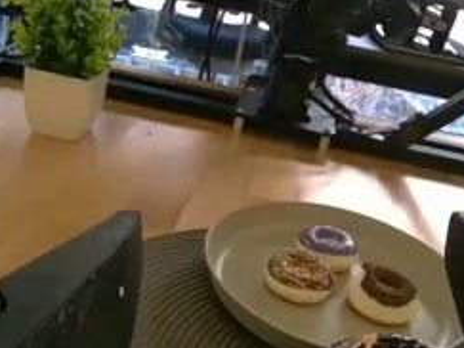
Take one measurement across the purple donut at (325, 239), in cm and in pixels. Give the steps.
True size ≈ 4.5 cm
Opposite edges: (300, 240), (354, 240)
Apparent size = 354 − 300 = 54 px
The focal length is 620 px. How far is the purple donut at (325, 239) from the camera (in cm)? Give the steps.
Distance = focal length × true size ÷ apparent size = 620 × 4.5 ÷ 54 = 51.7 cm
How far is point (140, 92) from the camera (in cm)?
80.5
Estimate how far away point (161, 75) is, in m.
0.87
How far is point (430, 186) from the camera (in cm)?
73.4
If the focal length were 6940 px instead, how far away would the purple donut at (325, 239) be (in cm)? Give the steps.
Distance = focal length × true size ÷ apparent size = 6940 × 4.5 ÷ 54 = 578.3 cm
